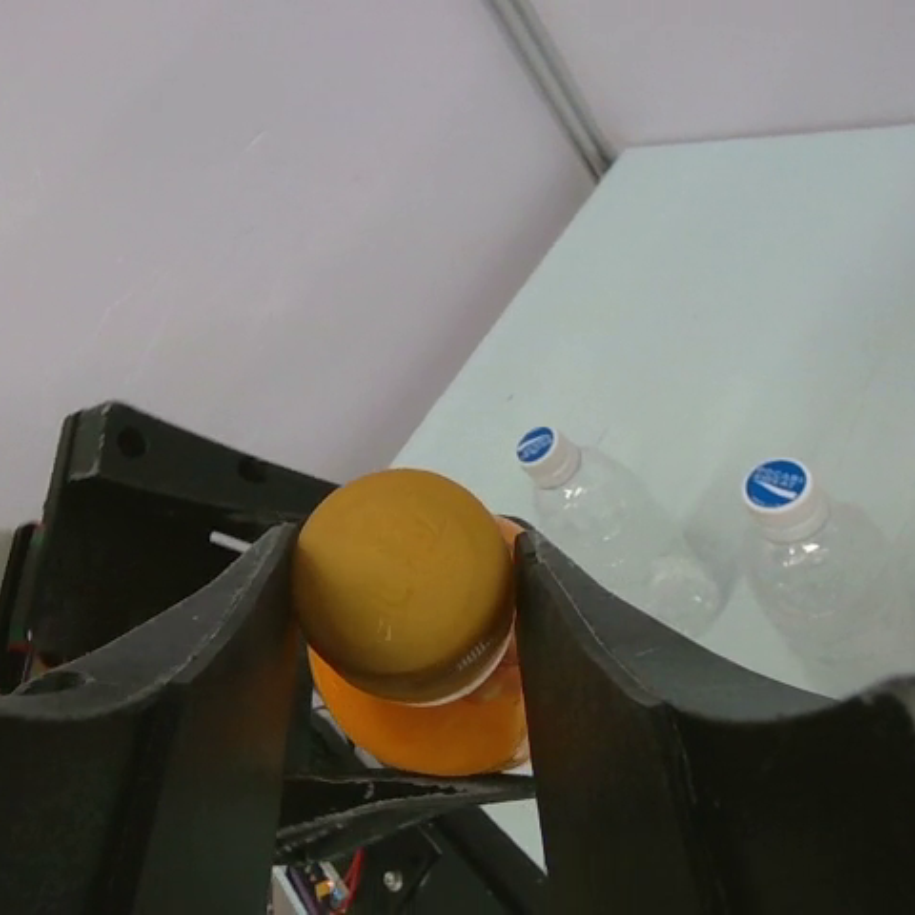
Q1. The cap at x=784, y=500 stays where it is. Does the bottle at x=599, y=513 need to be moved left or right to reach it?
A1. right

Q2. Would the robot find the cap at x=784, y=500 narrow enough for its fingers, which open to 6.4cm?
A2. yep

